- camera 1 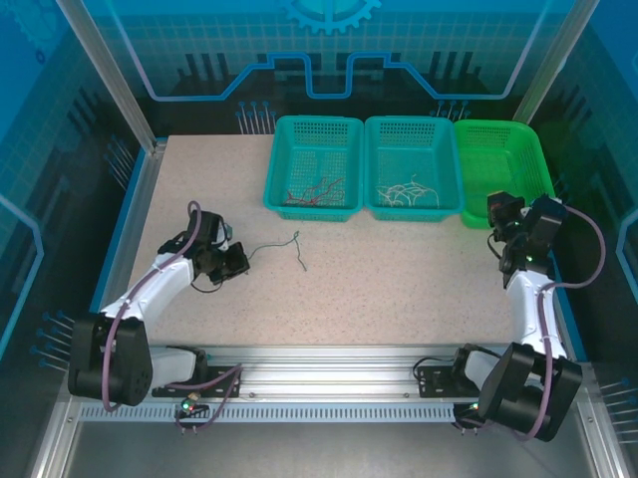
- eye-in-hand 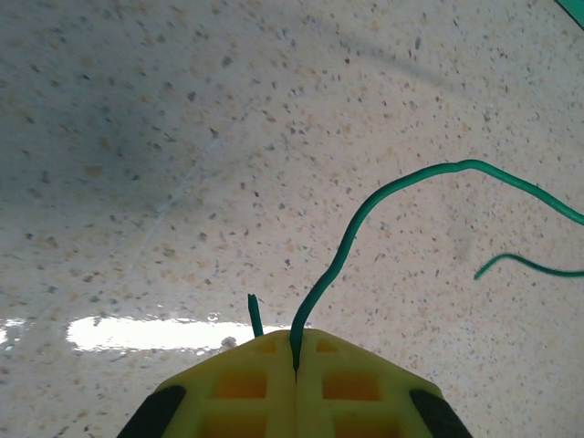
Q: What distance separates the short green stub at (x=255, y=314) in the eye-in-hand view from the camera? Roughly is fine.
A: 157mm
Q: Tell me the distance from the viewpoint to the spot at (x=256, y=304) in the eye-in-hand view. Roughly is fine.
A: 158mm
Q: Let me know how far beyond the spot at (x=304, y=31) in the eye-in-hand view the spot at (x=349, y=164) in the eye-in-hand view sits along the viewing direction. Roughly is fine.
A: 22mm
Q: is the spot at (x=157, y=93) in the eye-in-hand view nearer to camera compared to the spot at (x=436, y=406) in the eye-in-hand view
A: no
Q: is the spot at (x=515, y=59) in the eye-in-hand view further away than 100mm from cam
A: yes
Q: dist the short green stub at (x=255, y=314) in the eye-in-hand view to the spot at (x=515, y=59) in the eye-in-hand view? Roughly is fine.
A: 199mm
